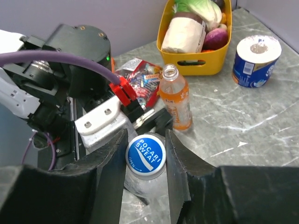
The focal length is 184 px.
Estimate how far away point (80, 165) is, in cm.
7.6
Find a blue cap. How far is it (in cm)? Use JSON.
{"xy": [146, 157], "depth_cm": 12.8}
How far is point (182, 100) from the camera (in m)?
0.389
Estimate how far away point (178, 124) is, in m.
0.480
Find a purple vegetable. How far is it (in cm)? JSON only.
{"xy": [216, 37], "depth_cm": 52.3}
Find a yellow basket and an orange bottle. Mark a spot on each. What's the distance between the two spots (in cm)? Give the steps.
Yellow basket: pixel (194, 66), depth: about 54.5 cm
Orange bottle: pixel (175, 101), depth: about 38.4 cm
Difference in the image plane: about 13.6 cm
Depth difference = 54.5 - 38.4 = 16.1 cm
Straight-line distance = sqrt(difference in the image plane^2 + depth difference^2) = sqrt(13.6^2 + 16.1^2) = 21.1 cm
